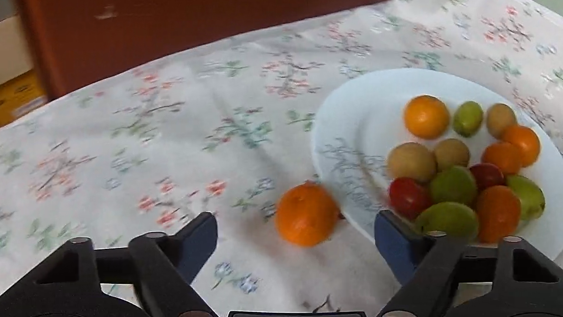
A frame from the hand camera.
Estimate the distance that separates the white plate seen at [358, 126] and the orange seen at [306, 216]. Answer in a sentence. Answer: The 3D distance between the white plate seen at [358, 126] and the orange seen at [306, 216] comes to 9.8 centimetres.
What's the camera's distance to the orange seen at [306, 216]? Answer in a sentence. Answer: The scene depth at the orange seen at [306, 216] is 17.2 centimetres.
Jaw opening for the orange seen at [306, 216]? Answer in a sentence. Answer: The width across the orange seen at [306, 216] works out to 3.3 centimetres.
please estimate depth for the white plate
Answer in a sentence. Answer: The z-distance from the camera to the white plate is 24.8 centimetres.
